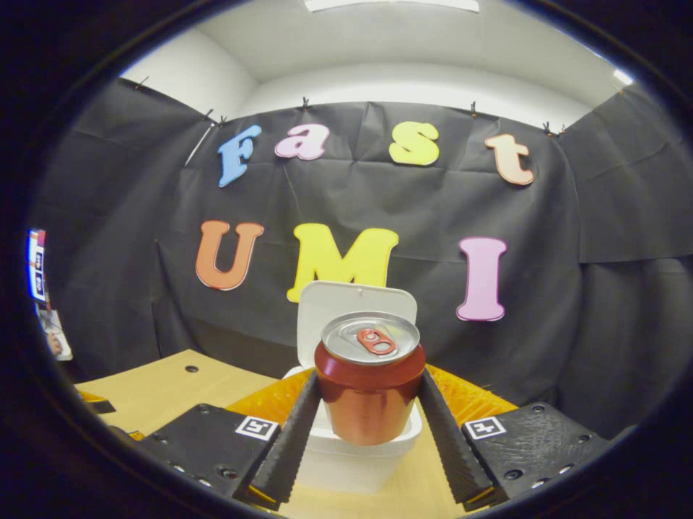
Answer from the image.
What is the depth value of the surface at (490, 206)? Approximately 26.1 in.
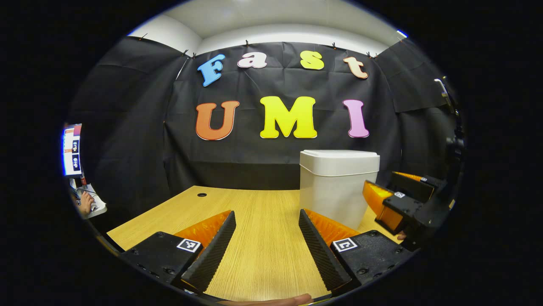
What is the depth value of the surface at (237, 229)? Approximately 14.2 in.
